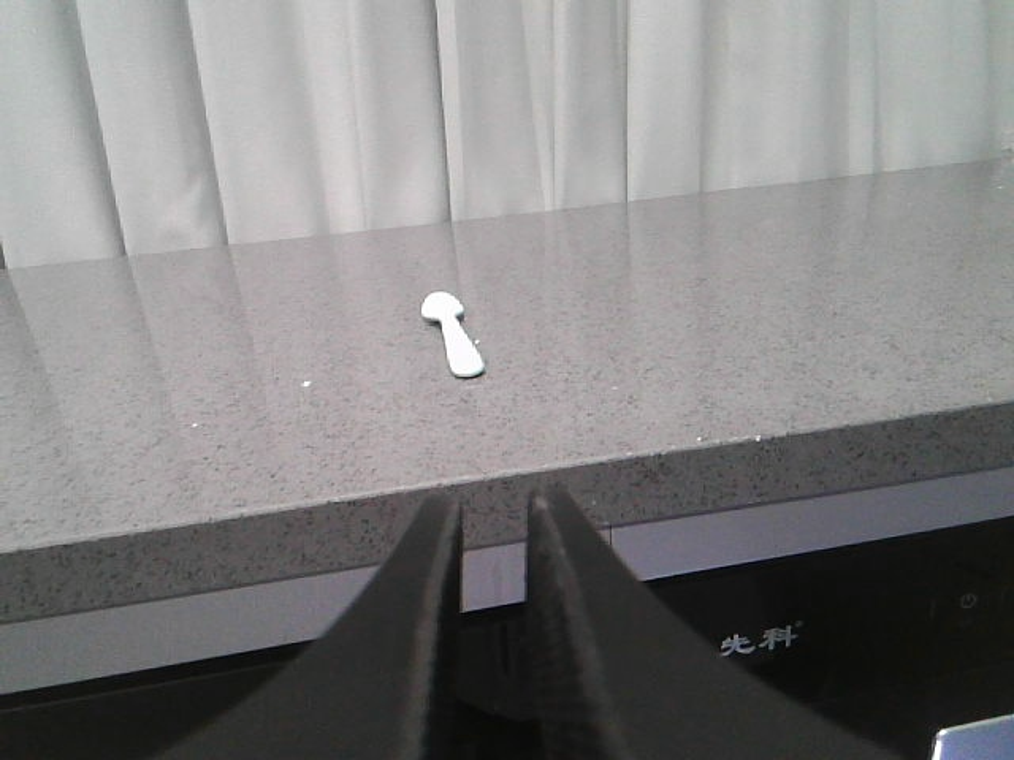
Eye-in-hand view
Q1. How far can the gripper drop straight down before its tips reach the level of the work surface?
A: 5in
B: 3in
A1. A

